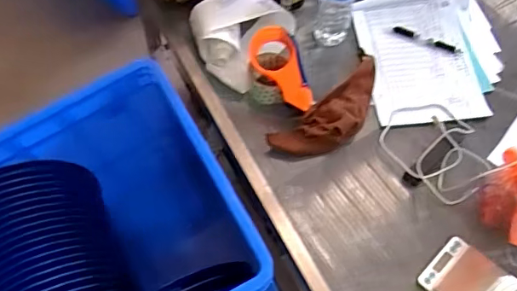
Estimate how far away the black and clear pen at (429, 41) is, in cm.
93.9
